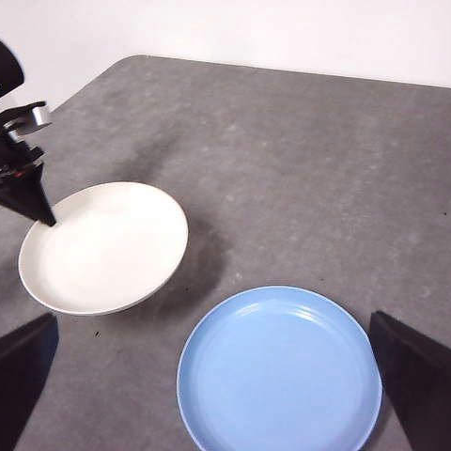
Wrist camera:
The forward distance from the fingertips along the tool axis to the white plate @ 115,246 is 13.9in.
The forward distance from the fingertips along the tool axis to the blue plate @ 277,375 is 9.7in.
In the camera picture, the jaws need to travel toward the blue plate @ 277,375 by going down.
The side of the gripper that the white plate @ 115,246 is on is the left.
